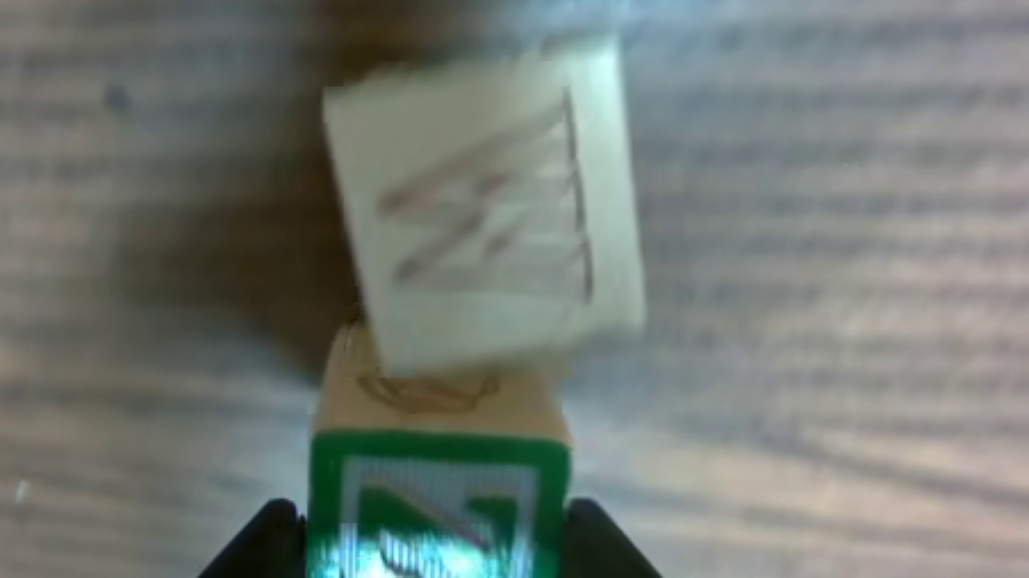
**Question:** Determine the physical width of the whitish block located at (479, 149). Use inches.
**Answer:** 1.1 inches

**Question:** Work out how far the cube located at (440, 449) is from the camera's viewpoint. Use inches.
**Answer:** 3.3 inches

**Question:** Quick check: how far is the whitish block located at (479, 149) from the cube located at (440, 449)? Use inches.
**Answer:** 1.3 inches

